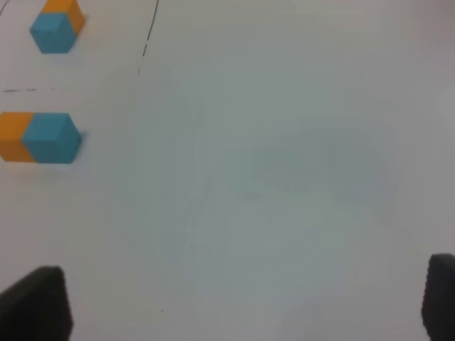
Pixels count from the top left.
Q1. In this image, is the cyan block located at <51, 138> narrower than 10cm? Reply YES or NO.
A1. YES.

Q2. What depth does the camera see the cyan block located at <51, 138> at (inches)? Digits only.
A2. 17.4

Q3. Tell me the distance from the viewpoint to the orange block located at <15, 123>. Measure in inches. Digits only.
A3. 18.1

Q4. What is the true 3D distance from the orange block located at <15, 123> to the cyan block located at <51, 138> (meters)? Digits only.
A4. 0.050

